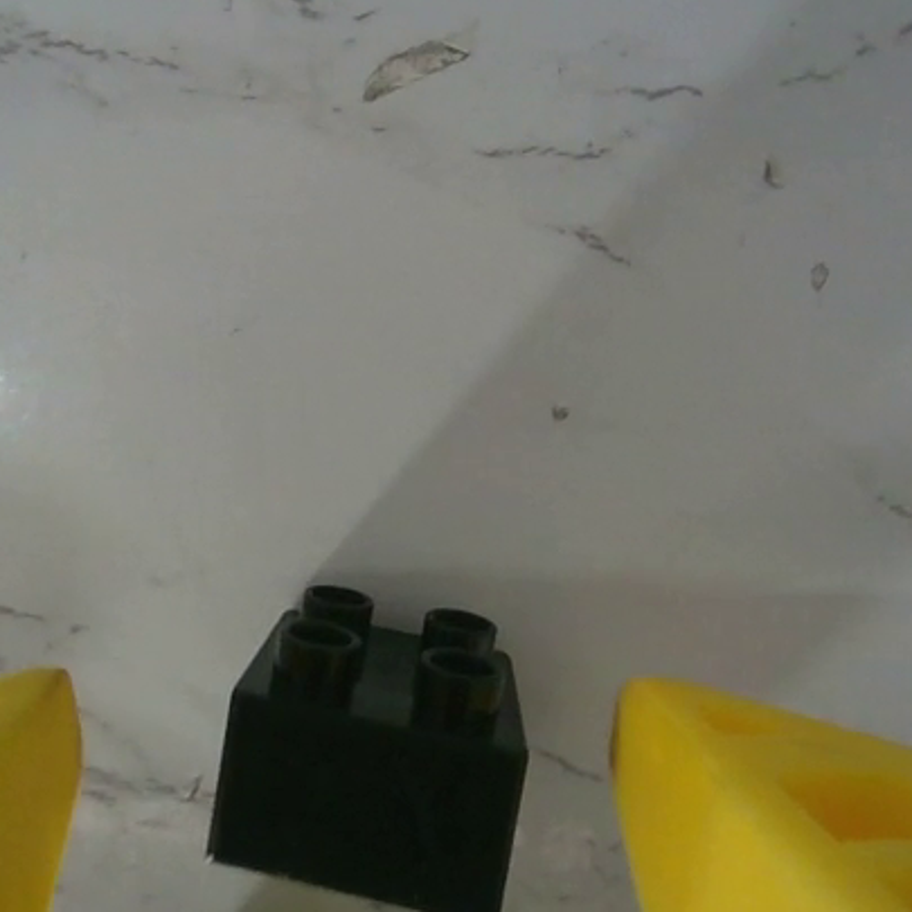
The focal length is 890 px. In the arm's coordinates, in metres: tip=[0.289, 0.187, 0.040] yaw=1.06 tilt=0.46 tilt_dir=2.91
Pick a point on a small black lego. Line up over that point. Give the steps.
Small black lego: pixel (374, 753)
Spot straight below the gripper: (347, 721)
Gap right in the picture ≈ 0.003 m
Gap up in the picture ≈ -0.002 m
Picture right, in the arm's axes = (cos(yaw), sin(yaw)) = (cos(1.06), sin(1.06)) = (0.489, 0.872)
Picture up, in the arm's axes = (-sin(yaw), cos(yaw)) = (-0.872, 0.489)
Move = gap right * picture right + gap up * picture up = 0.003 * (0.489, 0.872) + (-0.002) * (-0.872, 0.489) = (0.003, 0.002) m
Target = tip + move = (0.289, 0.187) + (0.003, 0.002) = (0.292, 0.189) m
Length of the move = sqrt(0.003^2 + 0.002^2) = 0.004 m
Lined up before the move (within 0.02 m)? 0.004 < 0.02, so yes
